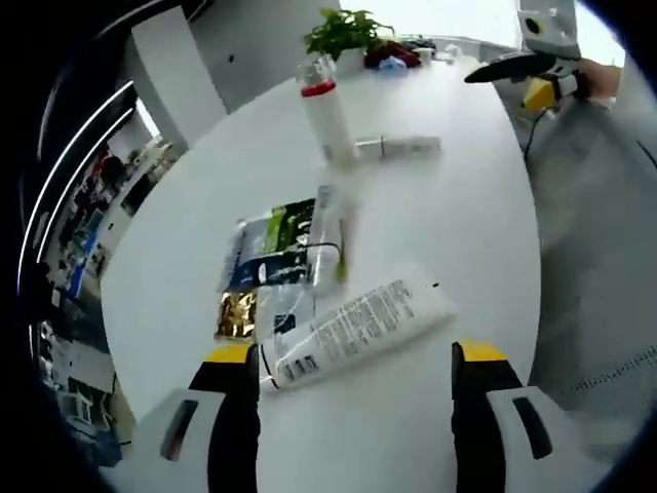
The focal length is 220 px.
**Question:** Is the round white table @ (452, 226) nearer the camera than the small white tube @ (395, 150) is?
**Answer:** yes

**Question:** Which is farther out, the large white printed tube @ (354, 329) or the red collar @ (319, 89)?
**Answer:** red collar

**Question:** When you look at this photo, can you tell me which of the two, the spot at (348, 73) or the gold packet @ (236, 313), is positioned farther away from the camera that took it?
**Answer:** spot at (348, 73)

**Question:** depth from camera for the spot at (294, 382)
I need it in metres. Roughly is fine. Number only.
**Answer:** 0.15

